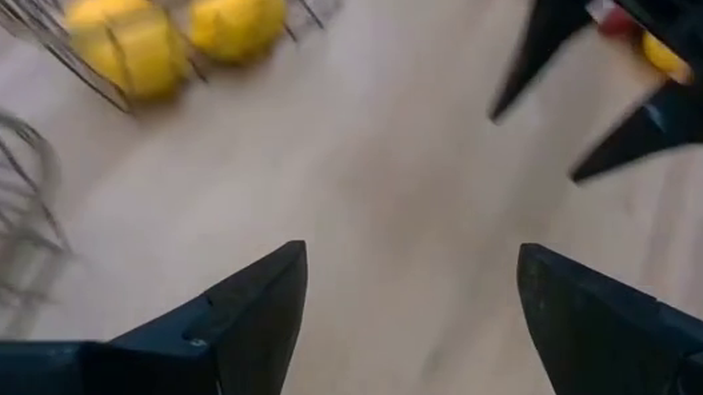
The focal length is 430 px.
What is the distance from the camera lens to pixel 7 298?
0.771ft

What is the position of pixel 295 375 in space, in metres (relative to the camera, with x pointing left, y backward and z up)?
(0.035, -0.270, -0.110)

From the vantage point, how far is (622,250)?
372mm

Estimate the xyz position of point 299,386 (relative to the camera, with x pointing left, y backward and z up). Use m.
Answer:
(0.032, -0.269, -0.116)

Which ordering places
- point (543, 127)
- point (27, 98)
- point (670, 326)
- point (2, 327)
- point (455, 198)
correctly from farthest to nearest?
point (543, 127) → point (455, 198) → point (27, 98) → point (2, 327) → point (670, 326)

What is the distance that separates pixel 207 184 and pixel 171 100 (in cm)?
6.2

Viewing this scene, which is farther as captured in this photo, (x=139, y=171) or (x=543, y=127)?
(x=543, y=127)

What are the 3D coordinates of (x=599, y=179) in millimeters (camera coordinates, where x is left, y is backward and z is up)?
(-225, -385, 16)

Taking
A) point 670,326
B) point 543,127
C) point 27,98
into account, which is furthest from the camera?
point 543,127

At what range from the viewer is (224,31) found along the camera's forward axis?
0.27 meters

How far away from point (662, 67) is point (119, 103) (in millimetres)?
496

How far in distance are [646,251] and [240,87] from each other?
0.37 meters

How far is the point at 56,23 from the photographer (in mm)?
277

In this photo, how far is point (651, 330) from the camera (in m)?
0.06

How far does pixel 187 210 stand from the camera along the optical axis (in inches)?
10.78

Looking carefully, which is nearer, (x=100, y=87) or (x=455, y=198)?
(x=100, y=87)

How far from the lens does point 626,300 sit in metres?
0.07

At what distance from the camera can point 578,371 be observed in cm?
7.7

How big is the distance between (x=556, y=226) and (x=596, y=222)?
0.146 ft

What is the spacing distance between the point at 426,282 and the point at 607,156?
0.14 metres

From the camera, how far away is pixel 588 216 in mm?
370

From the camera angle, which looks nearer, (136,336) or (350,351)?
(136,336)

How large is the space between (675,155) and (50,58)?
0.54 meters
